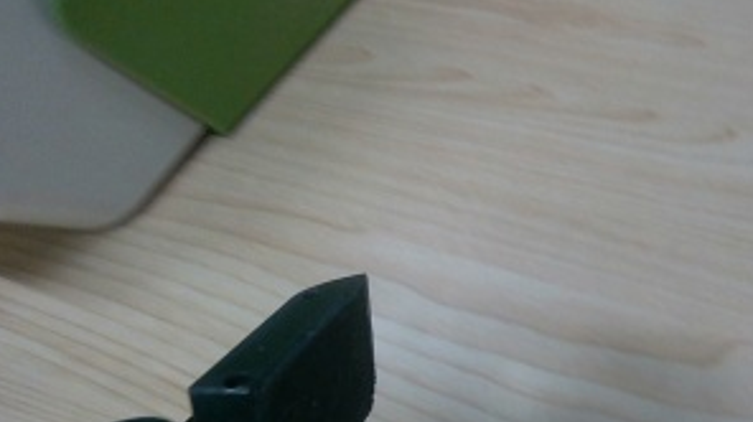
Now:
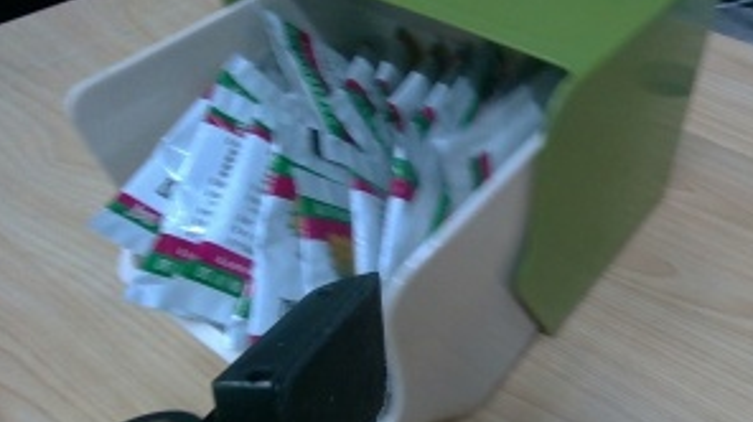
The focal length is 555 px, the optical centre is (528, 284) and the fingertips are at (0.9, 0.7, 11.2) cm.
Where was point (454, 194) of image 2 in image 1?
out of view
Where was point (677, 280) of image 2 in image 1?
[375, 63]
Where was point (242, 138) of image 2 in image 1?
out of view
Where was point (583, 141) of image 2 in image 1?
out of view
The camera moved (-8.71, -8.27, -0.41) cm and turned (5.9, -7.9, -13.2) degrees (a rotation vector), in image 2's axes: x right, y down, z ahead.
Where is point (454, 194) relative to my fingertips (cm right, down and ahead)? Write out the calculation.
In image 1: out of view, so can't triangulate
Estimated depth ≈ 18.1 cm
Right of the camera = (x - centre x) * depth / focal length = (454 - 528) * 18.1 / 555 = -2.4 cm
Down from the camera = (y - centre y) * depth / focal length = (194 - 284) * 18.1 / 555 = -2.9 cm
Offset = (right, down, depth) - fingertips = (-2.4, -2.9, 18.1) - (0.9, 0.7, 11.2) = (-3.3, -3.6, 6.9) cm
Between the fingers? no
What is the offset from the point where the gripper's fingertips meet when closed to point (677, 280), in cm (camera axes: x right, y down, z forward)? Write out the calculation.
In image 1: (375, 63)
Lens distortion: small
Corrected for the turn = (375, 63) rotated by (-5.9, 7.9, 13.2) degrees = (503, 112)
Parallax in x = 503 - 677 = -174 px
Pixels from centre = 503 - 528 = -25 px
Depth = (focal length * move right - pixels from centre * move ahead) / parallax = (555 * (-8.71) - (-25) * (-0.41)) / (-174) = (-4834.05 - 10.25) / (-174) = -4844.3 / (-174) = 27.8 cm
Right of the camera = (x - centre x) * depth / focal length = (677 - 528) * 27.8 / 555 = 7.5 cm
Down from the camera = (y - centre y) * depth / focal length = (280 - 284) * 27.8 / 555 = -0.2 cm
Offset = (right, down, depth) - fingertips = (7.5, -0.2, 27.8) - (0.9, 0.7, 11.2) = (6.6, -0.9, 16.6) cm
Between the fingers? no
